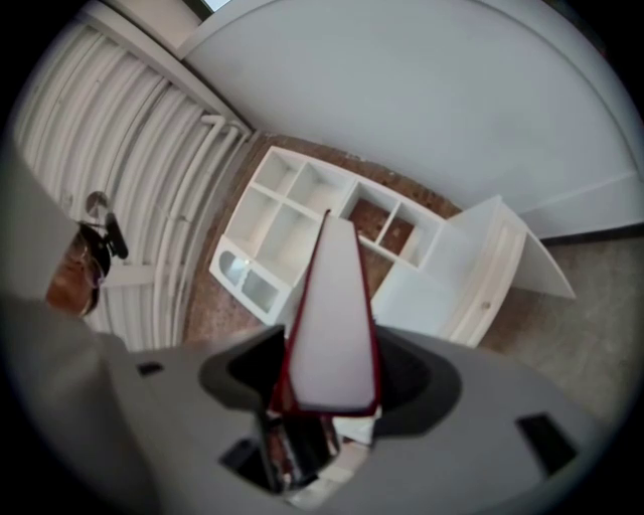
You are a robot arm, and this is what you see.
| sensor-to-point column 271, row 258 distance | 100.3 centimeters |
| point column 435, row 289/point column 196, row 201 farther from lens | point column 196, row 201 |
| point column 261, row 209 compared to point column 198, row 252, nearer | point column 261, row 209 |
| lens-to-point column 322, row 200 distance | 98.7 centimeters |
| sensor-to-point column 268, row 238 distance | 86.8 centimeters |
